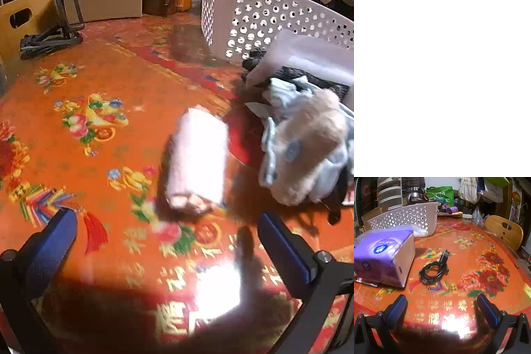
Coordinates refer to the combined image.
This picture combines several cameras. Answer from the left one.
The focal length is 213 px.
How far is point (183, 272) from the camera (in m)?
0.10
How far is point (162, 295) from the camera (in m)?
0.09
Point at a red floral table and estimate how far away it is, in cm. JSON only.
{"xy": [52, 151], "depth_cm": 15.4}
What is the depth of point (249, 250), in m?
0.11
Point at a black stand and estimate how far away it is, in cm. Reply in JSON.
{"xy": [55, 30], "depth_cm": 29.8}
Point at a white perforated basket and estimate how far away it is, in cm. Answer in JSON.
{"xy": [272, 21], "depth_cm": 20.5}
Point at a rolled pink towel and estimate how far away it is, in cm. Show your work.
Pixel: (196, 159)
Endpoints: (168, 157), (226, 165)
Span in the image = sqrt((226 - 168)**2 + (165 - 157)**2) = 59 px
Actual span ~ 3.5 cm
Distance from the camera = focal length * actual span / span in the image = 213 * 3.5 / 59 = 12.6 cm
